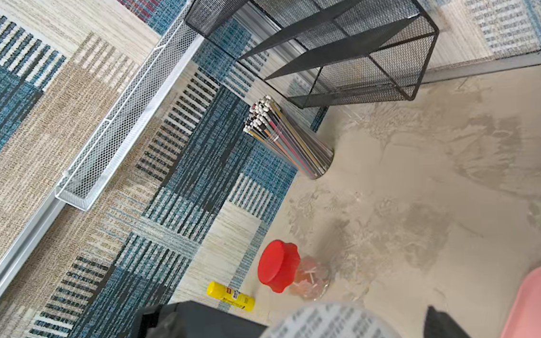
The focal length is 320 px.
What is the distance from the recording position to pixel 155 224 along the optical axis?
2.413 ft

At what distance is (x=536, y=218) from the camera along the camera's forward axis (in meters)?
0.323

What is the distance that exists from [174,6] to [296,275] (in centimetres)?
57.7

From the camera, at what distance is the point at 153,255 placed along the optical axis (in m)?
0.740

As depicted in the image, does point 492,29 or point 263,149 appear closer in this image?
point 492,29

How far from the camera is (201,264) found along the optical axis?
0.787 m

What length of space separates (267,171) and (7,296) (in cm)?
53.9

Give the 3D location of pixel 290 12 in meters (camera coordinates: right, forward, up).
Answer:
(0.045, 0.680, 0.317)

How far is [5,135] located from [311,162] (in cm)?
54.8

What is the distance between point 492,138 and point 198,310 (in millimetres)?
426

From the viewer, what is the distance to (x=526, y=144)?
367mm

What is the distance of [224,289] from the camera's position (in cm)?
65.2

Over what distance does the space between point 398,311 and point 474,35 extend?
41.0 centimetres

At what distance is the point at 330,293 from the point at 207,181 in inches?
15.20

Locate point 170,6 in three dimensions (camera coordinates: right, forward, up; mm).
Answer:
(-210, 704, 326)

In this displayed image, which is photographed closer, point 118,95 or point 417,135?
point 417,135

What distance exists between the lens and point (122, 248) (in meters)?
0.714

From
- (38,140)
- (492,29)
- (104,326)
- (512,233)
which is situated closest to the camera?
(512,233)

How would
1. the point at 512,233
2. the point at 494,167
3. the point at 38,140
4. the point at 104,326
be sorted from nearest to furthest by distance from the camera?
the point at 512,233 → the point at 494,167 → the point at 38,140 → the point at 104,326

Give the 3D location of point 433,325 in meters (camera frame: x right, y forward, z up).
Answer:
(0.047, 0.089, -0.041)

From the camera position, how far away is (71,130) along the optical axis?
65.4cm

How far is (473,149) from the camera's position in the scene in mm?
423

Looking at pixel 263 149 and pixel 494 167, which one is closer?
pixel 494 167
